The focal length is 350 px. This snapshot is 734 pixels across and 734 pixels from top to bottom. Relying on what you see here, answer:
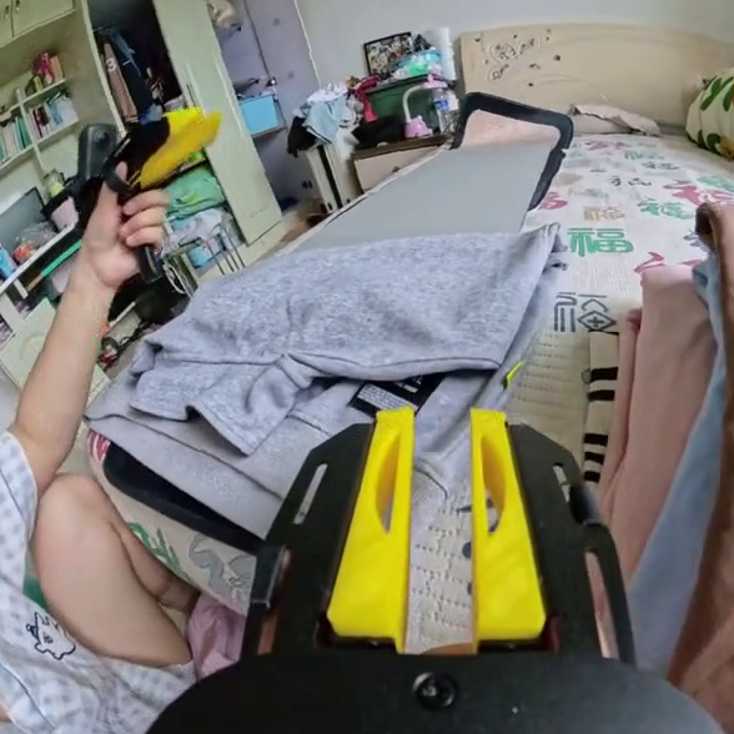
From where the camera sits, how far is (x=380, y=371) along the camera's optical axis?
308 mm

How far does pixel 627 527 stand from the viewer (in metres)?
0.15

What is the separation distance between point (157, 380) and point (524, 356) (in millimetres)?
445

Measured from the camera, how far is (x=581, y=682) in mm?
32

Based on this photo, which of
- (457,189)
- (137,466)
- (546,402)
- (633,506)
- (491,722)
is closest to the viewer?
(491,722)

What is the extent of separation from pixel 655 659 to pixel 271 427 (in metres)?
0.33

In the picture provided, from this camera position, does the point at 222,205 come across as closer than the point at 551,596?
No

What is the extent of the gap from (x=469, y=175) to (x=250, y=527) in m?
1.05

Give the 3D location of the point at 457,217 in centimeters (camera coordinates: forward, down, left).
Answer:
(63.6, -28.9, -16.0)

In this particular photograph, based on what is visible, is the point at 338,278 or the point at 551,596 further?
the point at 338,278

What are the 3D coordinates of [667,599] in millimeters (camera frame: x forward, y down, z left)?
(101, 108, -139)

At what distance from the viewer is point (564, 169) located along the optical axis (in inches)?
33.83

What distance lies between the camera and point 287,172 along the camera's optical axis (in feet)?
10.02

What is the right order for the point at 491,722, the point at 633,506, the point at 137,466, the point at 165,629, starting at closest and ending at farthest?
the point at 491,722
the point at 633,506
the point at 137,466
the point at 165,629

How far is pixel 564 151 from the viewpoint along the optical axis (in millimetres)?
1088

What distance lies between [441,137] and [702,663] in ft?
7.36

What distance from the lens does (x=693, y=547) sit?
10.2 cm

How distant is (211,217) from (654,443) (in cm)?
185.9

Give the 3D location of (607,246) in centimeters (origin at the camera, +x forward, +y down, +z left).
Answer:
(44.3, -19.9, -35.2)

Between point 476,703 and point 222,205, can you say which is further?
point 222,205

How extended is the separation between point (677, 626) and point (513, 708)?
0.477 feet

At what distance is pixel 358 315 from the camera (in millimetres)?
387

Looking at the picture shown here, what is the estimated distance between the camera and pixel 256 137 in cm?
268.2
